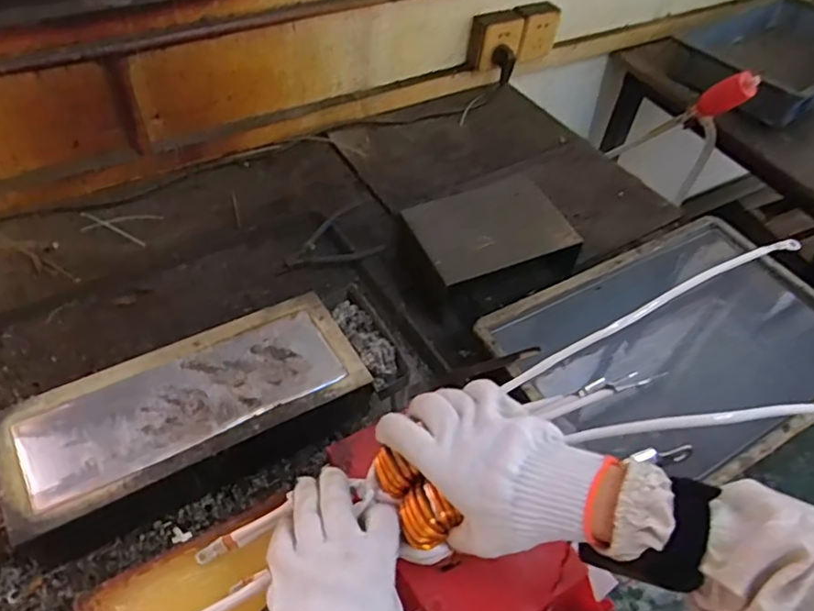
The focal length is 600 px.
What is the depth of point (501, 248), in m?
0.781
